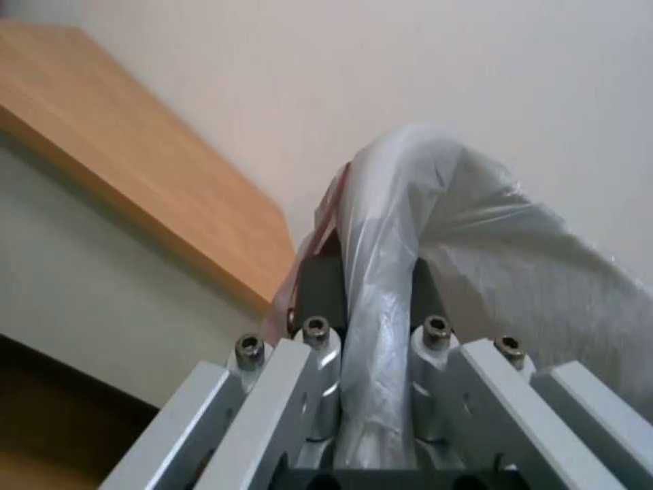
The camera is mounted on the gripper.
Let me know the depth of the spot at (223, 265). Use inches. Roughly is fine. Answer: 13 in
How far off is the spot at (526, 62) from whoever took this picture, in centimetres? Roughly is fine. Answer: 73 cm
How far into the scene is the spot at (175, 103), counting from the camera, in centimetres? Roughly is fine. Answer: 58 cm
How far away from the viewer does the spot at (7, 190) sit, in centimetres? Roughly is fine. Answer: 27 cm
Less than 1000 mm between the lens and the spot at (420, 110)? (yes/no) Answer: yes
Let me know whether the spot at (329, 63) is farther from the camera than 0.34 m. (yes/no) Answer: yes
